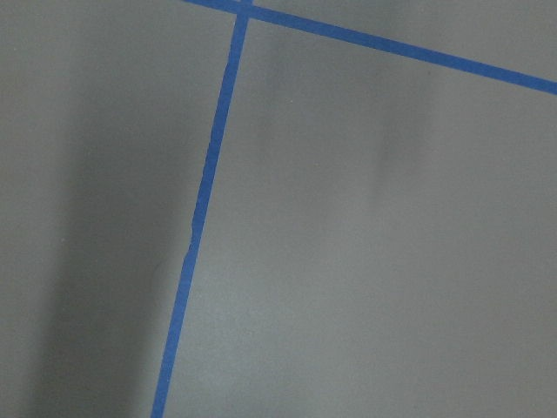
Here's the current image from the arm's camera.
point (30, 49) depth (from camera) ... 31.7 centimeters.
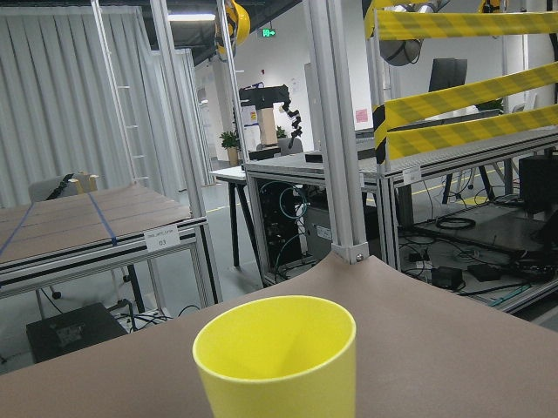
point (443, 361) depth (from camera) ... 29.4 centimeters.
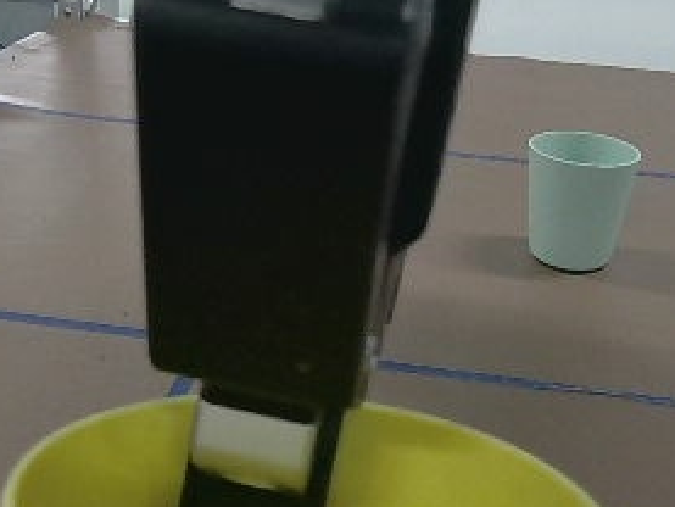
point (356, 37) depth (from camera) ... 11.9 centimeters.
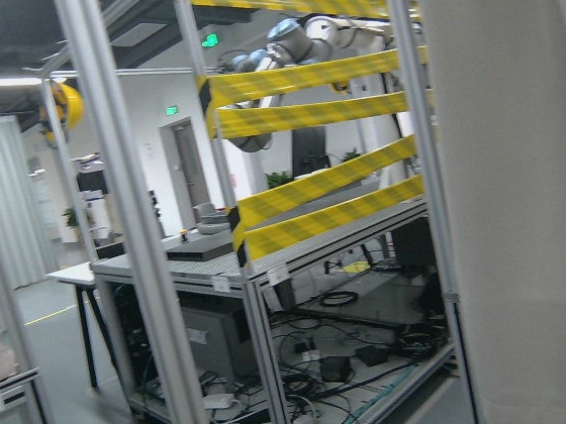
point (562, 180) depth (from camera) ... 74.9 centimeters.
